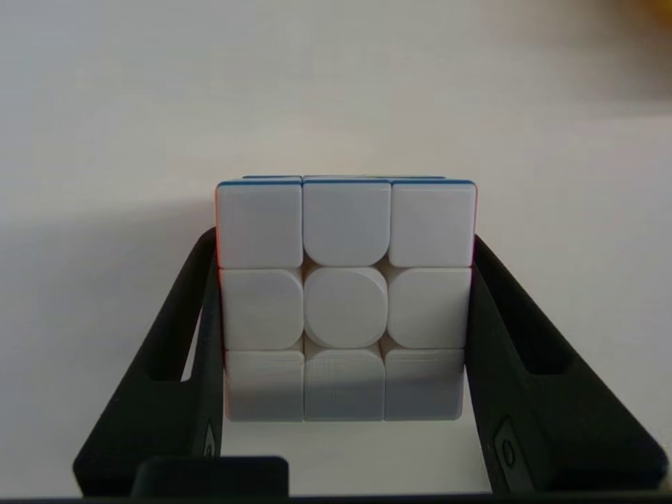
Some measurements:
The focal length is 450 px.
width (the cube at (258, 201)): 2 centimeters
